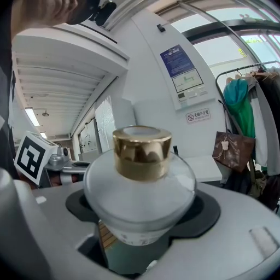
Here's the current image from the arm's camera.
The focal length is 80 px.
Input: The point at (73, 115): less than 170 centimetres from camera? Reply YES or NO.
Output: NO
Input: the depth at the point at (175, 67), in cm? No need to be exact. Say it as you would aloud.
Output: Seventy-one centimetres
Input: How far does the camera sit from the point at (101, 76), in cm? No need to be exact. Say it as you would aloud.
Output: One hundred forty-four centimetres
Input: closer to camera: the point at (84, 75) or the point at (178, 122)?
Output: The point at (178, 122)
Input: Determine whether the point at (156, 124) is positioned farther from the camera than the point at (175, 93). Reply YES or NO.
Output: YES
Input: Roughly how far is the point at (156, 124) from the point at (101, 76) in the actual scene, in cm? No need to be exact. Say it as you would aloud.
Output: One hundred sixty-five centimetres
Input: what's the real distance the point at (84, 75) to the point at (175, 93)
Give it in cm. No need to be exact. Say it as you would aloud.
Output: One hundred seventy-nine centimetres
